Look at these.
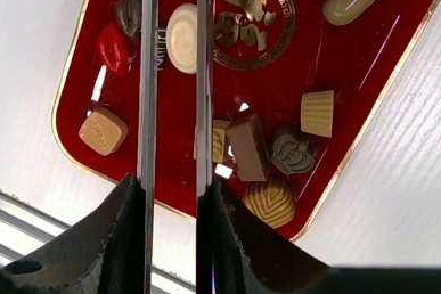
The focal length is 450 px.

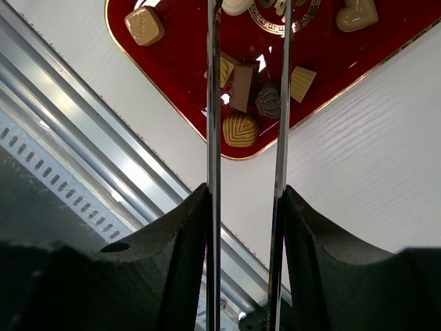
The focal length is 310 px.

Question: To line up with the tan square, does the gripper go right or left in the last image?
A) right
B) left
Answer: A)

